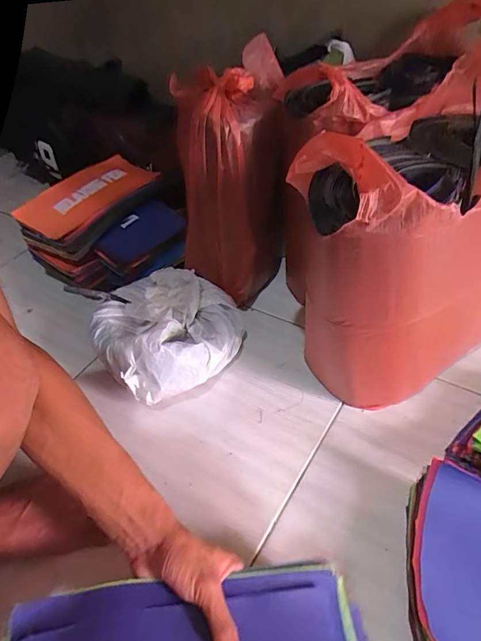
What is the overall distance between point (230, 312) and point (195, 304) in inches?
2.40

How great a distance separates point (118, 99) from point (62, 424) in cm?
97.9

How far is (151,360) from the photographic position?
59.2 cm

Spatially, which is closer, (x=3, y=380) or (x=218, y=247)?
(x=3, y=380)

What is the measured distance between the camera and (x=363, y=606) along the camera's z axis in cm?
45.2

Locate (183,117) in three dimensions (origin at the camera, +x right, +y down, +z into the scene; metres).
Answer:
(-0.094, -0.335, 0.706)

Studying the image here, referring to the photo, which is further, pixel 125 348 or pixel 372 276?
pixel 125 348

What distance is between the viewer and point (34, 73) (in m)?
1.15

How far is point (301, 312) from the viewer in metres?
0.78

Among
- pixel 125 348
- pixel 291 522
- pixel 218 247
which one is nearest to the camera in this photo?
pixel 291 522

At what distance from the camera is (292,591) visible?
0.40m

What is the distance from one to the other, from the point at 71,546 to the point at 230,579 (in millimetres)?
224

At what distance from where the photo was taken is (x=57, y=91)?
1136mm

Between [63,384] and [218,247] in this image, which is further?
[218,247]

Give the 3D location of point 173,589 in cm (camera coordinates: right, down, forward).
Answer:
(-6.0, 24.0, 38.2)

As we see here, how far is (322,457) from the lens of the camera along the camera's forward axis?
0.58 metres

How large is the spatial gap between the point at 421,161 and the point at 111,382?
0.53 m

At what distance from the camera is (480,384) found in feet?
2.07

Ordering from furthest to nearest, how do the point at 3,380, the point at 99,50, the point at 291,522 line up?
the point at 99,50 > the point at 291,522 > the point at 3,380

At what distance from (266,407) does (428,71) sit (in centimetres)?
60.2

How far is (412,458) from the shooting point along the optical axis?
56.0 centimetres

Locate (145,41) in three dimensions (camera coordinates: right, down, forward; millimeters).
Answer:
(-261, -765, 1171)

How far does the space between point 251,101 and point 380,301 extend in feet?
1.22
